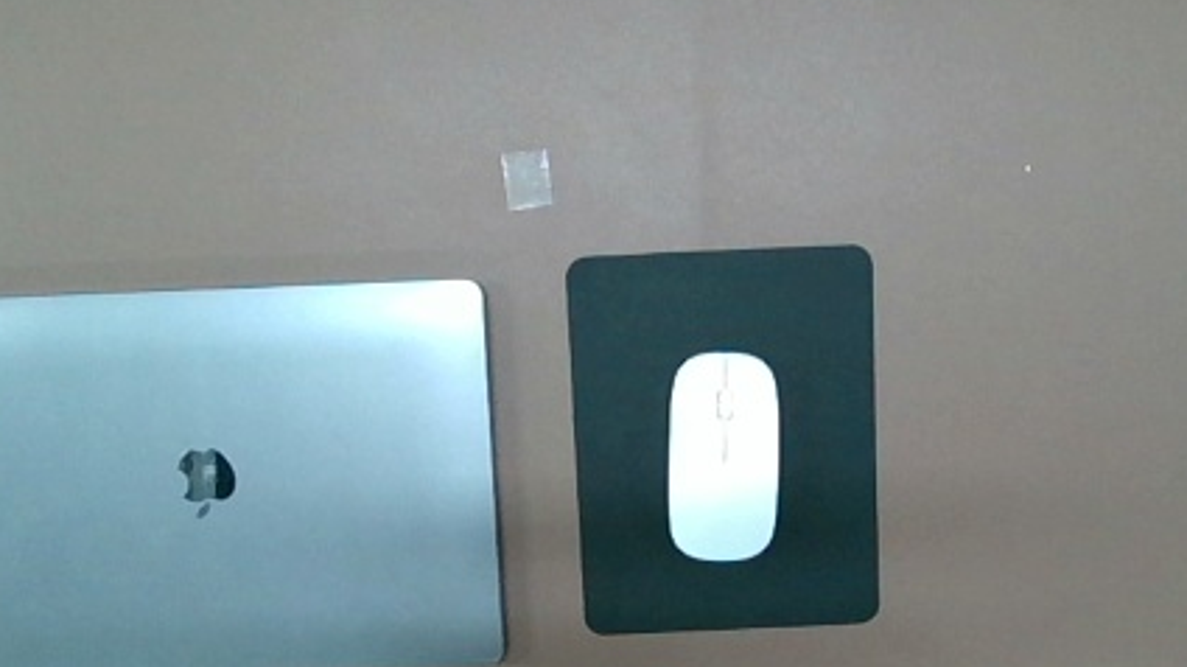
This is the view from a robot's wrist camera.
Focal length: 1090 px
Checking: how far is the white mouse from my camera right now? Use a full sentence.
The distance between the lens and the white mouse is 58.6 cm.

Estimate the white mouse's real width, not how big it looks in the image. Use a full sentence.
The physical width of the white mouse comes out to 5.9 cm.

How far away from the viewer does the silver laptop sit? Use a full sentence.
From the lens, the silver laptop is about 58.6 cm away.

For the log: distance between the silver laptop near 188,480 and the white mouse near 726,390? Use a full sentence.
Measured point to point, the silver laptop near 188,480 and the white mouse near 726,390 are 29.5 cm apart.

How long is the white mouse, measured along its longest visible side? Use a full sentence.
From one end to the other, the white mouse is roughly 11.4 cm.

